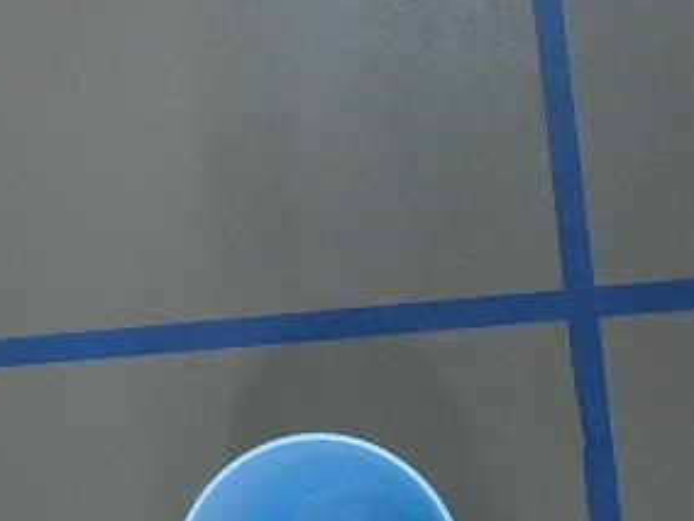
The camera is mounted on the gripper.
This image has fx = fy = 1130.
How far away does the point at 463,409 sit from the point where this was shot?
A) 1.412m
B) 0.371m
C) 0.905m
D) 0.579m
B) 0.371m
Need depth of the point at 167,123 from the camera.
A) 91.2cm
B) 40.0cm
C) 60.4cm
B) 40.0cm
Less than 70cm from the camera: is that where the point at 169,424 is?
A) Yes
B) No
A) Yes
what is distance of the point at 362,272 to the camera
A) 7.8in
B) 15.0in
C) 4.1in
B) 15.0in
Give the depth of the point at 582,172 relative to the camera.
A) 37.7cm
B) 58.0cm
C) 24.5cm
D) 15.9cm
A) 37.7cm
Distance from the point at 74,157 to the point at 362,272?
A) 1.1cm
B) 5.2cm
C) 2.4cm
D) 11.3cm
D) 11.3cm
